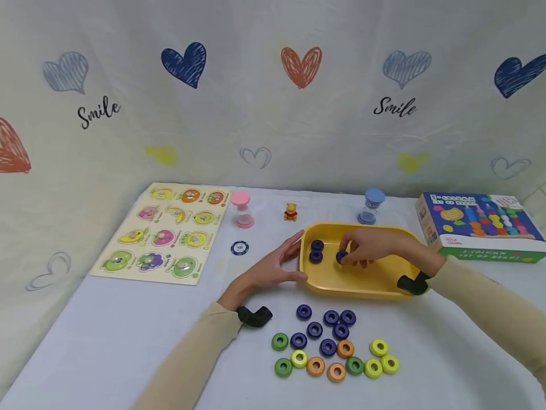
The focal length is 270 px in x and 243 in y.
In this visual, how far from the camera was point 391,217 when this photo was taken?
63.0cm

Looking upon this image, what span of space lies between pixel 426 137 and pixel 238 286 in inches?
20.92

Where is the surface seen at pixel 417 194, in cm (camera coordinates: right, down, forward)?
(39.3, -3.3, 69.7)

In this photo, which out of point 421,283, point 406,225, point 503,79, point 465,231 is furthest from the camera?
point 406,225

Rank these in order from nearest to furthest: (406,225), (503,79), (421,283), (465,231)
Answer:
1. (421,283)
2. (503,79)
3. (465,231)
4. (406,225)

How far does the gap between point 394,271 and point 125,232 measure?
610 mm

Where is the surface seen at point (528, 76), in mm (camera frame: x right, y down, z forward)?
(458, -257, 442)

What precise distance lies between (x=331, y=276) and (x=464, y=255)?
11.26 inches

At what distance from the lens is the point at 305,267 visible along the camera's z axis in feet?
1.813

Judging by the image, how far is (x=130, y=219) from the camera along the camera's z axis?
0.680 metres

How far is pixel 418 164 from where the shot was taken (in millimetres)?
628

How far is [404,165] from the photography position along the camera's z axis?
63.1 cm

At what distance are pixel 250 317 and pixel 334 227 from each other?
0.257 m

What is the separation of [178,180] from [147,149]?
0.381ft

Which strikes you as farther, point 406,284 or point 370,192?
point 370,192

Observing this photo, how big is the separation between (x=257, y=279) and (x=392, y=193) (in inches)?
17.67

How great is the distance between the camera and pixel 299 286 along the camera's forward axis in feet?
1.731

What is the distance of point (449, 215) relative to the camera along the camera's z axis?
566mm

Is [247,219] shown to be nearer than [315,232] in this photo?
No

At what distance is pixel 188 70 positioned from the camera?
1.721 ft

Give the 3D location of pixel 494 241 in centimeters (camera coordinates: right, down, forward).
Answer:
(45.7, 8.4, 51.4)

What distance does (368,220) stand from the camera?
629 mm

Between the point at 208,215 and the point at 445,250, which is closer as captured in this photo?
the point at 445,250
